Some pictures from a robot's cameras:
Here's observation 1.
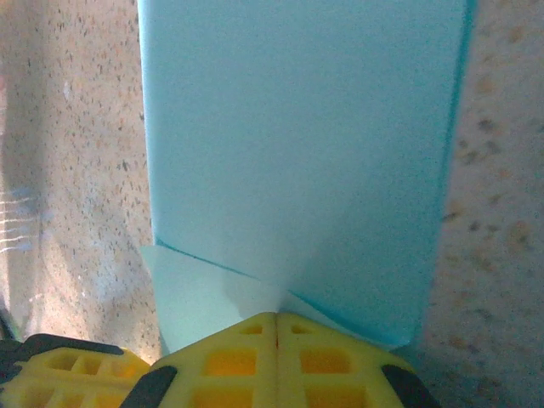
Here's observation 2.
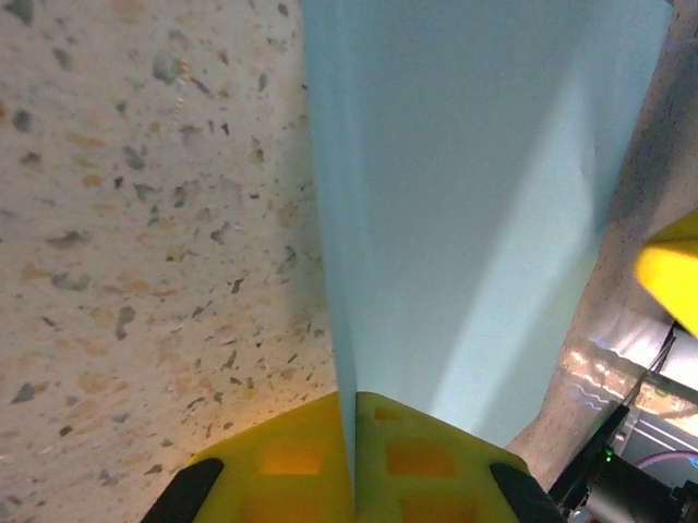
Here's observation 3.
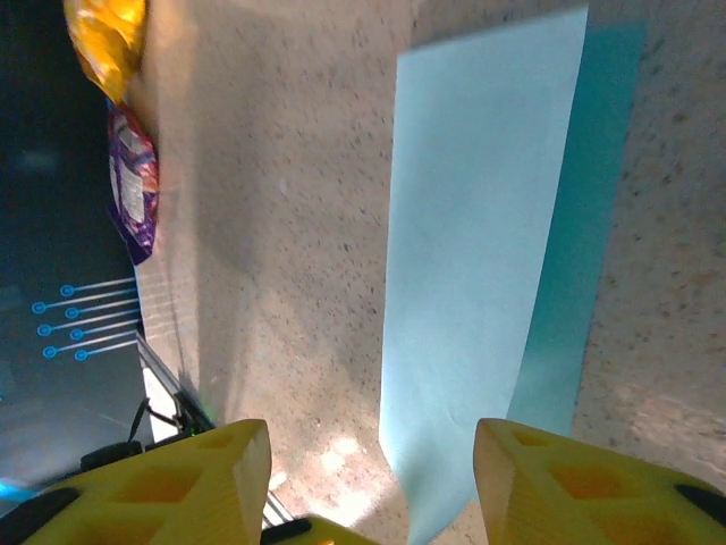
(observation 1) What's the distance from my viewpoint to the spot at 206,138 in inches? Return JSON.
{"answer_in": 4}
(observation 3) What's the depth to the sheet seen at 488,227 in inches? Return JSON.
{"answer_in": 7}
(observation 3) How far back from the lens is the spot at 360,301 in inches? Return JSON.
{"answer_in": 10}
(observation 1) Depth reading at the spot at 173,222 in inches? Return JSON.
{"answer_in": 5}
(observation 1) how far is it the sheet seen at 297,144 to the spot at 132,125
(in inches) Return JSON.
{"answer_in": 3}
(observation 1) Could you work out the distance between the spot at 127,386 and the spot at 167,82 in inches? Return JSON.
{"answer_in": 5}
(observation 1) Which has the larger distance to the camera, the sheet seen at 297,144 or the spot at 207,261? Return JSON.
{"answer": "spot at 207,261"}
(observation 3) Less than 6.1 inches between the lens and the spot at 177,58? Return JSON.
{"answer": false}
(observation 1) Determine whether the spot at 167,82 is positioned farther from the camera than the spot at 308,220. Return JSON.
{"answer": true}
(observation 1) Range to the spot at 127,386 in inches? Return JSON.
{"answer_in": 5}
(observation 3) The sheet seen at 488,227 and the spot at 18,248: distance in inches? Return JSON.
{"answer_in": 28}
